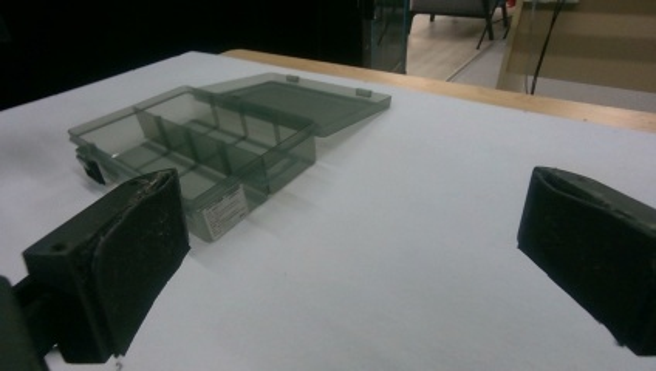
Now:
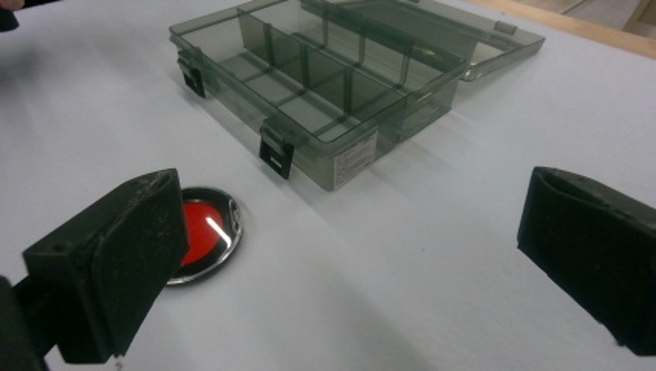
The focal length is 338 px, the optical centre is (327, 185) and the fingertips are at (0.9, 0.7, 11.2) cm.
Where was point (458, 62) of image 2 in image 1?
[308, 122]
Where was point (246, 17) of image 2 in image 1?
[142, 114]
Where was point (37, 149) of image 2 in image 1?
out of view
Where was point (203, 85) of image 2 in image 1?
[102, 174]
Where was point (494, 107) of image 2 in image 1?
[352, 153]
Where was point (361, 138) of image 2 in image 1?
[225, 193]
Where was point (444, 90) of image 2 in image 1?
[301, 145]
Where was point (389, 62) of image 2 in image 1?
[266, 131]
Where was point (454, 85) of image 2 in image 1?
[311, 141]
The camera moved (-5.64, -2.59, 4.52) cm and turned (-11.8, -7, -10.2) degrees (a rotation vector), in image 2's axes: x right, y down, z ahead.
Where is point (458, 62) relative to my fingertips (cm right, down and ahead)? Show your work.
Match in image 1: (308, 122)
Lens distortion: small
With the camera's turn undone = (308, 122) rotated by (11.8, 7, 10.2) degrees = (368, 47)
Parallax in x = 368 - 458 = -90 px
Pixels from centre = 368 - 327 = 41 px
Depth = (focal length × move right - pixels from centre × move ahead) / parallax = (338 × (-5.64) - 41 × 4.52) / (-90) = (-1906.32 - 185.32) / (-90) = -2091.64 / (-90) = 23.2 cm
Right of the camera = (x - centre x) × depth / focal length = (458 - 327) × 23.2 / 338 = 9.0 cm
Down from the camera = (y - centre y) × depth / focal length = (62 - 185) × 23.2 / 338 = -8.4 cm
From the fingertips = (right, down, depth) - fingertips = (9.0, -8.4, 23.2) - (0.9, 0.7, 11.2) = (8.1, -9.1, 12.0) cm
Between the fingers? no
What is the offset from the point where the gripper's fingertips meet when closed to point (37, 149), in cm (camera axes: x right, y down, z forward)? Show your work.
Match in image 1: out of view, so can't triangulate
Estimated depth ≈ 24.0 cm
Right of the camera ≈ -20.8 cm
Down from the camera ≈ -2.6 cm
From the fingertips = (right, down, depth) - fingertips = (-20.8, -2.6, 24.0) - (0.9, 0.7, 11.2) = (-21.7, -3.3, 12.8) cm
Between the fingers? no
